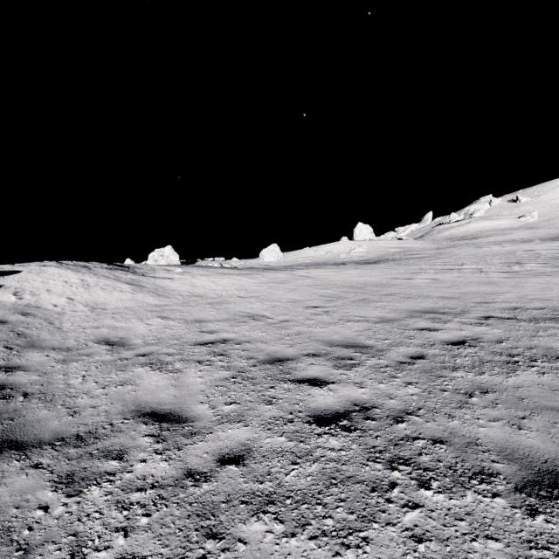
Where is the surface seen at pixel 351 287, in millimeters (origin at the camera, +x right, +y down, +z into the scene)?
(3634, 418, 14094)

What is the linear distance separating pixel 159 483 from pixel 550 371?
602cm

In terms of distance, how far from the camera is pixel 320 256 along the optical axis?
3691 centimetres

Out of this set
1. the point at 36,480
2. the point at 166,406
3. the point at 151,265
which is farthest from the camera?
the point at 151,265

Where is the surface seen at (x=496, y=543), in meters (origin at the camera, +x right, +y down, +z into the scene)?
(1.58, 1.93, 2.04)

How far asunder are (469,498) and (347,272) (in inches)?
705

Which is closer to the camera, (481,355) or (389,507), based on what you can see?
(389,507)

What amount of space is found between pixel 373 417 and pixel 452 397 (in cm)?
131

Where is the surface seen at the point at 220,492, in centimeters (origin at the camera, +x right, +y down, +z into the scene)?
(-56, 203, 267)

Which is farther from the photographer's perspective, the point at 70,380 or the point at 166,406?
the point at 70,380

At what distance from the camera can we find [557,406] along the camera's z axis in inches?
144

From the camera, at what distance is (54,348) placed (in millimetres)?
6750

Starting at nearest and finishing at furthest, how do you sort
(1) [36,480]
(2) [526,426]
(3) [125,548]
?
(3) [125,548] < (1) [36,480] < (2) [526,426]

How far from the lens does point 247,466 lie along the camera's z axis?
9.75 ft

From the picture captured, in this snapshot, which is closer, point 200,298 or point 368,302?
point 368,302

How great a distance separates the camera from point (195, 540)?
224 cm

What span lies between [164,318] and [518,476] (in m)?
9.01

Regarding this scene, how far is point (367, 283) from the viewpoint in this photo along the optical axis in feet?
49.9

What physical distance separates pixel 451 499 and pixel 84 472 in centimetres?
362

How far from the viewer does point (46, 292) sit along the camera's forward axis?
11.1 metres

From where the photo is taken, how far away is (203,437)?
347cm

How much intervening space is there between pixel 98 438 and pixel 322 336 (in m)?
5.01

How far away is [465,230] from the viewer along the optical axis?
247ft
